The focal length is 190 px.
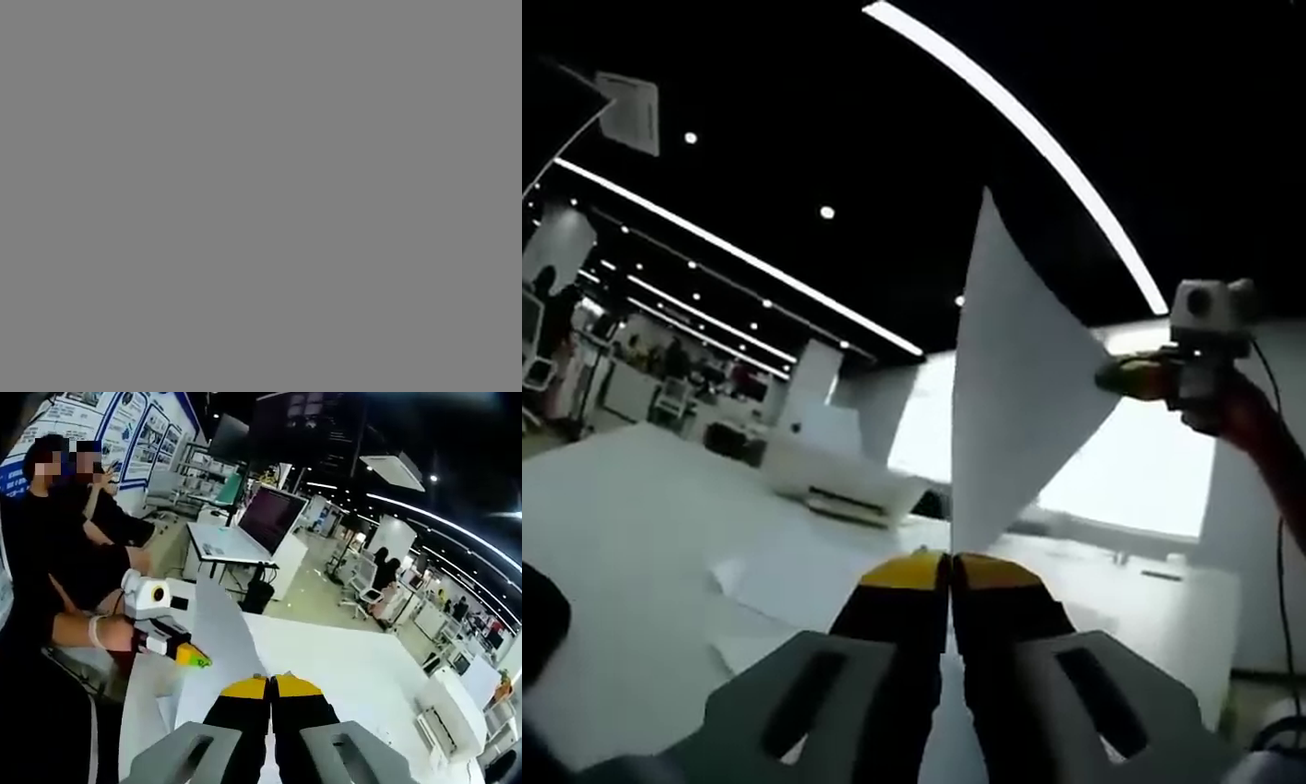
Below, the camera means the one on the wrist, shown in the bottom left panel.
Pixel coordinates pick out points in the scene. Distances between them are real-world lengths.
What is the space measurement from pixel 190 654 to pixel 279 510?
23.55 inches

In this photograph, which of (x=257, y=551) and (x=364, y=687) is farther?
(x=257, y=551)

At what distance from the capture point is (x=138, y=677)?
0.29m

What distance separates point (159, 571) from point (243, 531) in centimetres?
151.9

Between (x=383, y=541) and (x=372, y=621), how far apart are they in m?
3.01

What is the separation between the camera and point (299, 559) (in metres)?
2.08

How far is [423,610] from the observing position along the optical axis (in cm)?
396.0

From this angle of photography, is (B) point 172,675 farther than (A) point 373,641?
No

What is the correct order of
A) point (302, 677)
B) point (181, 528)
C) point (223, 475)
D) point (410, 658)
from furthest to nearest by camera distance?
point (223, 475) > point (181, 528) > point (410, 658) > point (302, 677)

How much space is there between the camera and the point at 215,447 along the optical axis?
107.7 cm

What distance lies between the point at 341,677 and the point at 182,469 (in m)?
5.33

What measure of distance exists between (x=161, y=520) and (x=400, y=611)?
16.281 ft

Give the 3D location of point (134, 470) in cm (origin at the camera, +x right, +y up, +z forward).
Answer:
(-175.0, 158.5, 185.8)

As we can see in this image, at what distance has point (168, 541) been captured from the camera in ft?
8.68

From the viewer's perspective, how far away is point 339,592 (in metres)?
3.71

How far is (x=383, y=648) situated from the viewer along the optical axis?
2.443ft

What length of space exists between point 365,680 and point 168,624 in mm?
594

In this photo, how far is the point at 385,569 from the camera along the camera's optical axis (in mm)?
2587

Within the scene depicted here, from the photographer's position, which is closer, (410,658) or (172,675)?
(172,675)

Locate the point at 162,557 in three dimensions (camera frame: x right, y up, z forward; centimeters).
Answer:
(-125.3, 38.2, 220.1)

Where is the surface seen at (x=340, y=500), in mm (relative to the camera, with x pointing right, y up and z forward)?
(2183, 2411, 4661)

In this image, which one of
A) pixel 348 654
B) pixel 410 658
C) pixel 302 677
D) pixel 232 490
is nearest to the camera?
pixel 302 677

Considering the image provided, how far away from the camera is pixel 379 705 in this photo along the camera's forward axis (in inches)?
16.68
